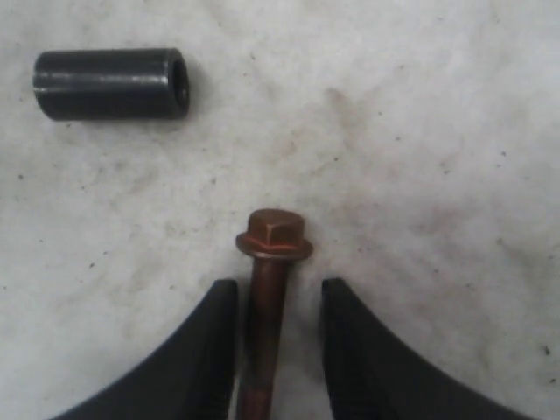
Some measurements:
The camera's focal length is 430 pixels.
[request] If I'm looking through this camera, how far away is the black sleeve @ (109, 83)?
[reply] Looking through the camera, the black sleeve @ (109, 83) is about 10.4 cm away.
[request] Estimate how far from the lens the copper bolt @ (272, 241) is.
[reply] The camera is separated from the copper bolt @ (272, 241) by 10.5 cm.
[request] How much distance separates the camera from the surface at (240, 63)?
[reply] In this image, the depth of the surface at (240, 63) is roughly 11.6 cm.
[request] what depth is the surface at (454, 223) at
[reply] From the look of it, the surface at (454, 223) is 11.7 cm from the camera.
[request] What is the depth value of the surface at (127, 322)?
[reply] From the lens, the surface at (127, 322) is about 12.7 cm away.
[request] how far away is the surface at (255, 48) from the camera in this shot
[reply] Looking through the camera, the surface at (255, 48) is about 11.6 cm away.
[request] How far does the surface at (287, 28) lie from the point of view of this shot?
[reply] In this image, the depth of the surface at (287, 28) is roughly 11.5 cm.
